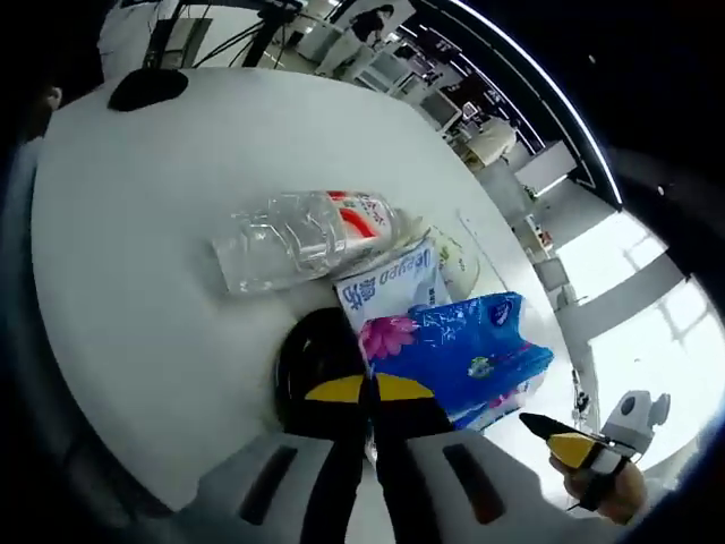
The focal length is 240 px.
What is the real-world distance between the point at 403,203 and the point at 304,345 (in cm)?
25.7

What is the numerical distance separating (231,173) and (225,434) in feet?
0.634

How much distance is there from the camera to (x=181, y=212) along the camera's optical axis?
0.127 metres

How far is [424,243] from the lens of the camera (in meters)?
0.198

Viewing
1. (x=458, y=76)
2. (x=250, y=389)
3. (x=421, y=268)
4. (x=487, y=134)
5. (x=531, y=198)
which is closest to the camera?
(x=250, y=389)

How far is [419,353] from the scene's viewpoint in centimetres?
13.1

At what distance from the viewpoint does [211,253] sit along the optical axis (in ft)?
0.436

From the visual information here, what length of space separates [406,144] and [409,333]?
489 mm

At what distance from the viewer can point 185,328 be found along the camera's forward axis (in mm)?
103

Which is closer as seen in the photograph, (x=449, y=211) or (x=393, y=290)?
(x=393, y=290)

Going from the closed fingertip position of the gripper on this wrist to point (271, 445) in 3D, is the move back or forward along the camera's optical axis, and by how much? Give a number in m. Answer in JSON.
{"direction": "back", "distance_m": 0.072}

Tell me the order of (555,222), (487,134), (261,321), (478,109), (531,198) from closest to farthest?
1. (261,321)
2. (487,134)
3. (478,109)
4. (531,198)
5. (555,222)

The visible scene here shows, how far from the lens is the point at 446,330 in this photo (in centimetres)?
13.8

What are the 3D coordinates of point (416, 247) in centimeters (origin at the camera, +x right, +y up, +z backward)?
(3.7, 1.8, -19.1)

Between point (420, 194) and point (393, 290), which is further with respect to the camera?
point (420, 194)

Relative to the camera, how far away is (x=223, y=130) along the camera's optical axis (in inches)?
7.05

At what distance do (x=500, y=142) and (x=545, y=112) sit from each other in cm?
342.1

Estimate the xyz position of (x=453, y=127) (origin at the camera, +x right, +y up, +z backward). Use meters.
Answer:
(0.897, 1.534, -2.142)

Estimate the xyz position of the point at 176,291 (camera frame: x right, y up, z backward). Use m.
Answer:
(-0.116, -0.013, -0.107)

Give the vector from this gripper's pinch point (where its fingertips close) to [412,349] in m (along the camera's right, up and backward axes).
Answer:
(0.027, 0.005, -0.006)

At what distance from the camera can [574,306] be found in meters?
1.194

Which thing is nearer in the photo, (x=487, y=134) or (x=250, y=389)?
(x=250, y=389)

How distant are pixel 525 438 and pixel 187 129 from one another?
0.649 m

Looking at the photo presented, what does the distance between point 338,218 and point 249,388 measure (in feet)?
0.379

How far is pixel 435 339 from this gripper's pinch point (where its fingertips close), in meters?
0.044

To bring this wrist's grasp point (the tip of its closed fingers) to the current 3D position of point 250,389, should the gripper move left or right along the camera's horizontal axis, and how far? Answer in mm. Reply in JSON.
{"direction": "left", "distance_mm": 66}

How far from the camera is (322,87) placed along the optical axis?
382 millimetres
